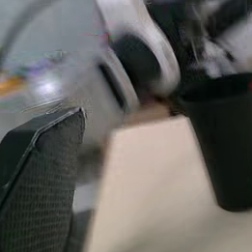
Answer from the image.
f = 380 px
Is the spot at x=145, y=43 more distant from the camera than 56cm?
no

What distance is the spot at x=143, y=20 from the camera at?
approximately 27.0cm

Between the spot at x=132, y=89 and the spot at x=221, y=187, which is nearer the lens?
the spot at x=132, y=89

